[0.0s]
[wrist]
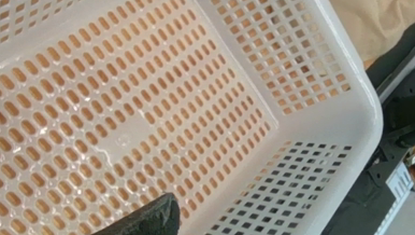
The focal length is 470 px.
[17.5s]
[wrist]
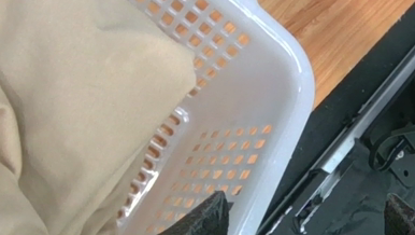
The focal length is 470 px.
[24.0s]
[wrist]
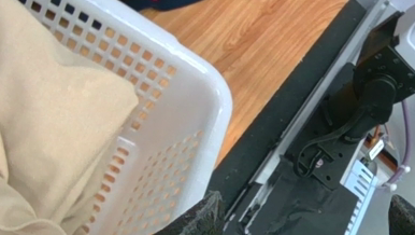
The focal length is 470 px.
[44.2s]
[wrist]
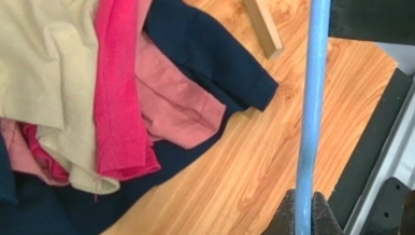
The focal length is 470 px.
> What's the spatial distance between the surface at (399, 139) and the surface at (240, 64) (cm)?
22.4 centimeters
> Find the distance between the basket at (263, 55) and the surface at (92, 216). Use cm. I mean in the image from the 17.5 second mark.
13.7 centimeters
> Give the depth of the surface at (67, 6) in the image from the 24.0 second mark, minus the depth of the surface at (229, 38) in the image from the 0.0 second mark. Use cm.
-7.3 centimeters
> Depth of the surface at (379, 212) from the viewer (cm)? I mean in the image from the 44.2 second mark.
48.7 centimeters
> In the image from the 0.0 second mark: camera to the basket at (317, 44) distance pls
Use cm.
40.6 centimeters
